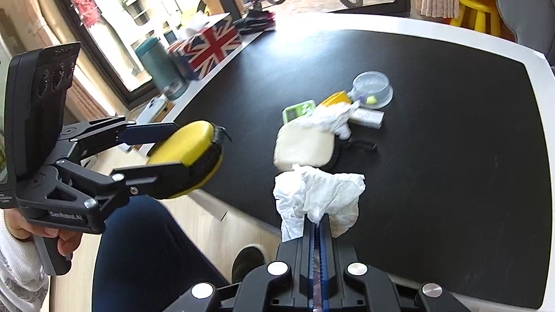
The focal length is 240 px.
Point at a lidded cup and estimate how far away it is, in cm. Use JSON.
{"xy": [372, 89], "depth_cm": 31.1}
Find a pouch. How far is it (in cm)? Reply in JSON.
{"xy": [303, 147], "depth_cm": 28.5}
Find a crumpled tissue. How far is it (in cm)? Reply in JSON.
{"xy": [321, 194], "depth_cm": 11.8}
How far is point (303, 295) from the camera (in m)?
0.072
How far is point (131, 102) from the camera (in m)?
1.500
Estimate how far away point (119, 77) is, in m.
1.317
